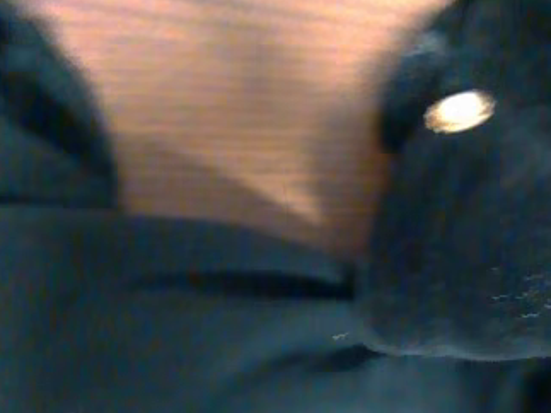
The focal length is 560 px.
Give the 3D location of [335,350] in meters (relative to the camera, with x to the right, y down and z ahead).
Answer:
(0.028, 0.068, 0.257)

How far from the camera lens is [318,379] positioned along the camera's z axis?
25.4 cm

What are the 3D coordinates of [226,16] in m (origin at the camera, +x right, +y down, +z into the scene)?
(-0.025, -0.099, 0.303)

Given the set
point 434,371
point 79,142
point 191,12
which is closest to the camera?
point 434,371

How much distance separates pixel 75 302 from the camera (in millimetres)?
252

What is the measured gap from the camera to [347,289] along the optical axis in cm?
26.4

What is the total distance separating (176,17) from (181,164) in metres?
0.08

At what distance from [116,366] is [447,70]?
0.20 meters

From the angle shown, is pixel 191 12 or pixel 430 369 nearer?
pixel 430 369

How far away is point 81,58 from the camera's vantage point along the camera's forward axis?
0.29m

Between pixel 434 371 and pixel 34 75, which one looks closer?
pixel 434 371

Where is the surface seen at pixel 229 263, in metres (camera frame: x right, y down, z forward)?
(-0.021, 0.027, 0.262)

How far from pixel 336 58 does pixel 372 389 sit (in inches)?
6.87

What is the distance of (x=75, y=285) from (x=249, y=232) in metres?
0.08

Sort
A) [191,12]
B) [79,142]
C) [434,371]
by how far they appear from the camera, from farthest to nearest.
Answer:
1. [191,12]
2. [79,142]
3. [434,371]

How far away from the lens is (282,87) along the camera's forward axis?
0.30 metres

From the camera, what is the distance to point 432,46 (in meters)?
0.28

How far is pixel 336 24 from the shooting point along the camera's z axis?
1.017ft

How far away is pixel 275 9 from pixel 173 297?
0.16 metres

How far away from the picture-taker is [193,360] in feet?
0.81

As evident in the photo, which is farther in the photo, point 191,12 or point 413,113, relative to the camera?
point 191,12

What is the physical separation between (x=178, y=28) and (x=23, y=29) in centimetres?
7.3

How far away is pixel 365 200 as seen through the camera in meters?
0.28
